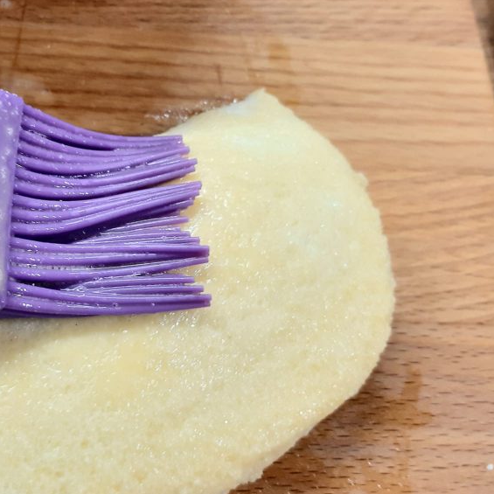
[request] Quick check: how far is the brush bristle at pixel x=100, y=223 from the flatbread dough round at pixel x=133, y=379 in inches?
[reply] 1.1
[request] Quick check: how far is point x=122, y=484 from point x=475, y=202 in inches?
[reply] 3.9
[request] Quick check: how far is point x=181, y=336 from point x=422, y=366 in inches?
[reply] 2.1
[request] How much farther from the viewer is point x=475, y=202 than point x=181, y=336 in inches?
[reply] 1.3
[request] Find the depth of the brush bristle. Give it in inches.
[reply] 8.0
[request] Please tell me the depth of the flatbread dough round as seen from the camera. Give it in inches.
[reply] 7.8
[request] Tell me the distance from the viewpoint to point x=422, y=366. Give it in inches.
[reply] 8.7
